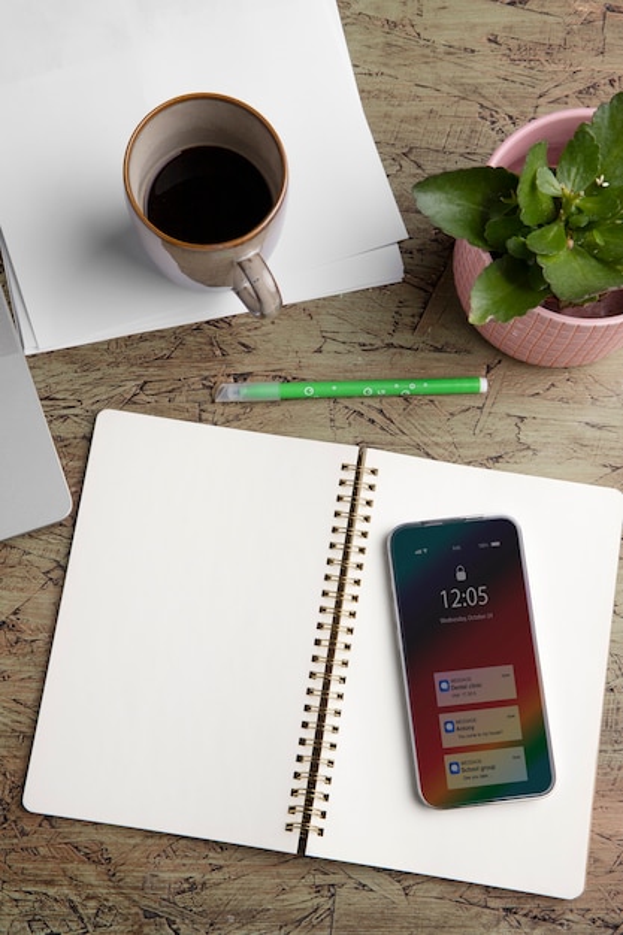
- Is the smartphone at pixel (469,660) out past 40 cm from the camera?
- yes
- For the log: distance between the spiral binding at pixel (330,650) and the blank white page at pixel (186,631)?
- 7.6 cm
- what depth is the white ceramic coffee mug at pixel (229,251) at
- 74.5 cm
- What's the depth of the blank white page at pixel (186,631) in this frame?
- 80.6 cm
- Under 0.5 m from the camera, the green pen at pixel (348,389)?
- no
